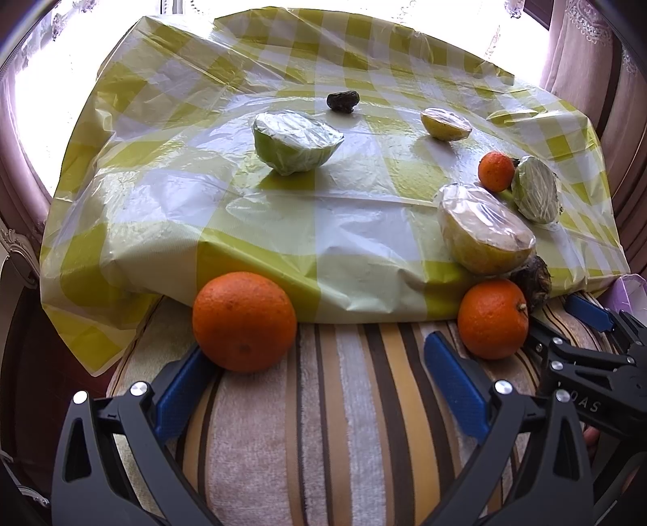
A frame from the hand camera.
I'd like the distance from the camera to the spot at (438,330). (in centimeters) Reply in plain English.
Estimated at 11.8 centimetres.
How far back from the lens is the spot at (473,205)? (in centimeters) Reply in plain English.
Looks like 11.7 centimetres.
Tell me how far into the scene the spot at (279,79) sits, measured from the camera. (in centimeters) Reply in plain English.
33.0 centimetres, roughly.
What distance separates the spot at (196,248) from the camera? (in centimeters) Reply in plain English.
The camera is 9.7 centimetres from the spot at (196,248).
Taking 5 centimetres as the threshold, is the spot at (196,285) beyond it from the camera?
yes
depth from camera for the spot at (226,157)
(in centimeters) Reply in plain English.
Close to 17.4 centimetres.
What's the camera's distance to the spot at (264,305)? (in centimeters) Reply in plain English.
Roughly 8.5 centimetres from the viewpoint.
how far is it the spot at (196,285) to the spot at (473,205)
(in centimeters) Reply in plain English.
Looks like 14.7 centimetres.
